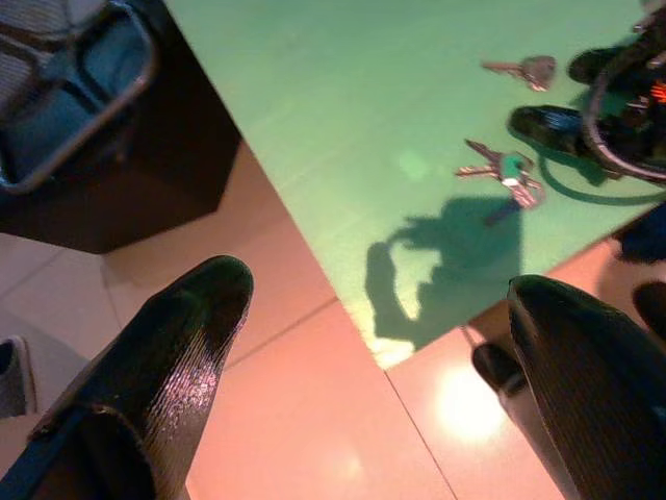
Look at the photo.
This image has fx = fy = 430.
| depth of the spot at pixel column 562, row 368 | 0.078 m |
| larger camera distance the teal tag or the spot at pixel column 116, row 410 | The teal tag |
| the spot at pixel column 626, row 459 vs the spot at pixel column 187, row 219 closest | The spot at pixel column 626, row 459 |
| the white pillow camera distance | Not in this picture |
